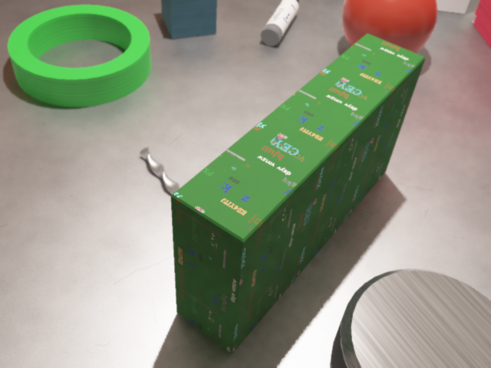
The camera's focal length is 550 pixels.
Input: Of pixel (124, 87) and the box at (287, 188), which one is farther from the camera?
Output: pixel (124, 87)
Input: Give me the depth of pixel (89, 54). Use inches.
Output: 17 inches
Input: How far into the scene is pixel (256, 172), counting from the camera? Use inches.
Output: 9 inches
